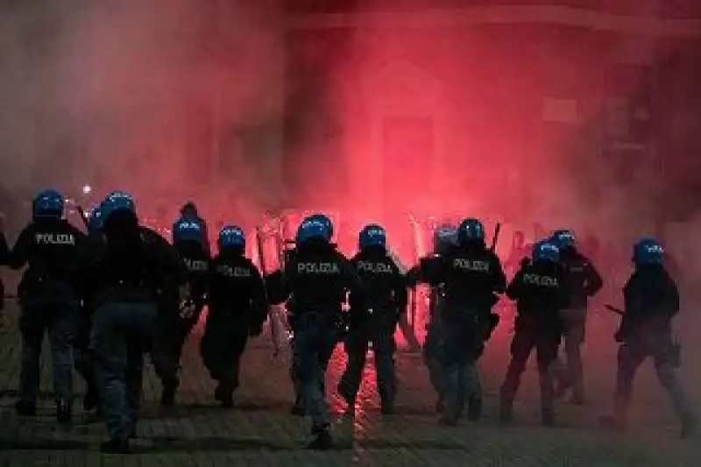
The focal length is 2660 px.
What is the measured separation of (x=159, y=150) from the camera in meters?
27.8

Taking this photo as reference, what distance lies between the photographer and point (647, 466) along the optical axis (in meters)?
15.2

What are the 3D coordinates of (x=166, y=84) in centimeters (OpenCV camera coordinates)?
(-164, -132, 2362)

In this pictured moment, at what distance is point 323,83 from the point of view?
122 feet

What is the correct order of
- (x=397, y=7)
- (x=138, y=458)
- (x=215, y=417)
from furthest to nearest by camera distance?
(x=397, y=7)
(x=215, y=417)
(x=138, y=458)

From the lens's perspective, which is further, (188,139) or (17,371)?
(188,139)

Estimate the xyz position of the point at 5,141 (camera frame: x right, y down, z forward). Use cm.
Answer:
(-246, -66, 1892)

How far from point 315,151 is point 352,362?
20.1 m

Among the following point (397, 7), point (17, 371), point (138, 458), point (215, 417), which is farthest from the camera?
point (397, 7)

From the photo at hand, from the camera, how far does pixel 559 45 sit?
1524 inches

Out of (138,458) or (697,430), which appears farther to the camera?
(697,430)

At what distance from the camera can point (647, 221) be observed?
126 ft

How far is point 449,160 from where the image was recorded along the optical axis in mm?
39906

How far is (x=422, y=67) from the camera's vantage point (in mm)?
39219

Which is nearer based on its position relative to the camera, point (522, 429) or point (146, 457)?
point (146, 457)

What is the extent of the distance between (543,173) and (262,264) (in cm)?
1317

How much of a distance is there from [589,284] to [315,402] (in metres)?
6.43

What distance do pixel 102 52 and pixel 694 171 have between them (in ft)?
66.6

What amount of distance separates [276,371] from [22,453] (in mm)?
9163

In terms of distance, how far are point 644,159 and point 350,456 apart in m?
24.9

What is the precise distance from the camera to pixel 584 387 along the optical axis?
2292 cm

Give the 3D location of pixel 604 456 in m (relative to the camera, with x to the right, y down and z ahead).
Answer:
(1.51, 1.32, 15.78)

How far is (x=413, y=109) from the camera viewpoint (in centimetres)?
3972
